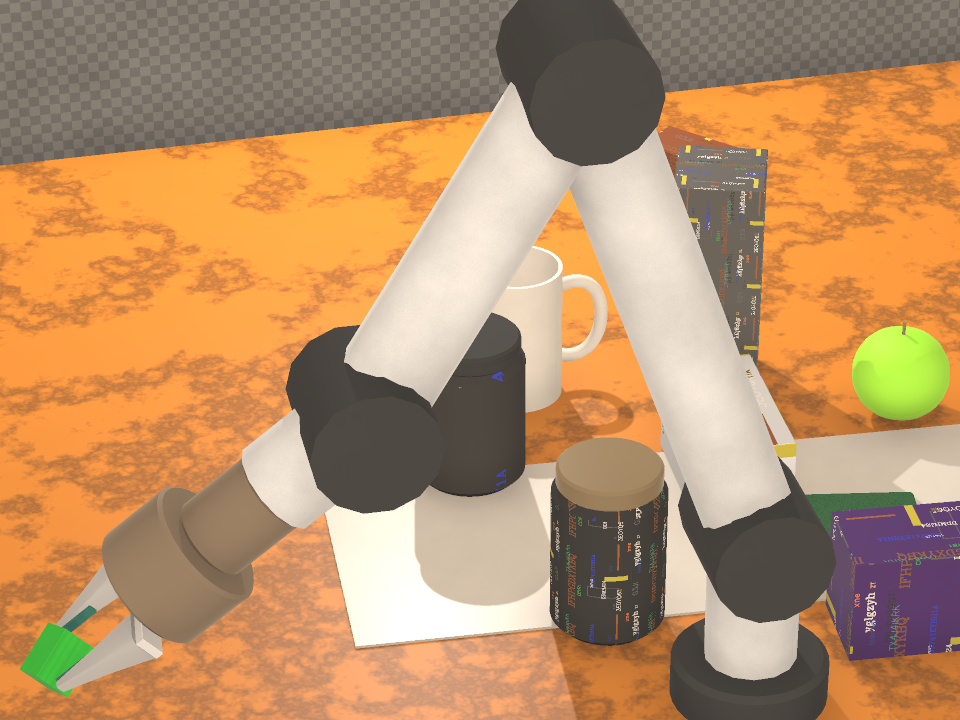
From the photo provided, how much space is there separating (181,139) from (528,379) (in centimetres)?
54.6

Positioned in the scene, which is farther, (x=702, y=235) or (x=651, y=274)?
(x=702, y=235)

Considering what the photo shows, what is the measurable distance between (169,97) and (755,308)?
0.69 m

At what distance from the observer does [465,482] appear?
2.18 m

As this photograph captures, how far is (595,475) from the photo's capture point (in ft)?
6.53

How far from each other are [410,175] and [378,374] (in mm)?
916

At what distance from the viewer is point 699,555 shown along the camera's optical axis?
6.308 feet

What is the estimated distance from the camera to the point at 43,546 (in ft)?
7.03

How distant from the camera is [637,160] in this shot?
173.9 centimetres

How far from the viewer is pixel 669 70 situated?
2.77m

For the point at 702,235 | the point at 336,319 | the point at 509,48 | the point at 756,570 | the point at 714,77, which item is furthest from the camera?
the point at 714,77

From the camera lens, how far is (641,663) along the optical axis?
2020 millimetres

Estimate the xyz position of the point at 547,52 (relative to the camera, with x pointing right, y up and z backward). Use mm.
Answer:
(37, 171, -1689)

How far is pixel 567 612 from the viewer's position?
202.8 centimetres

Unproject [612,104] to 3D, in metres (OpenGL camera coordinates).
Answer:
(0.074, 0.143, -1.701)

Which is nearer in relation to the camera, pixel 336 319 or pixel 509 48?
pixel 509 48

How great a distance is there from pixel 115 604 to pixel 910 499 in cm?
55.7
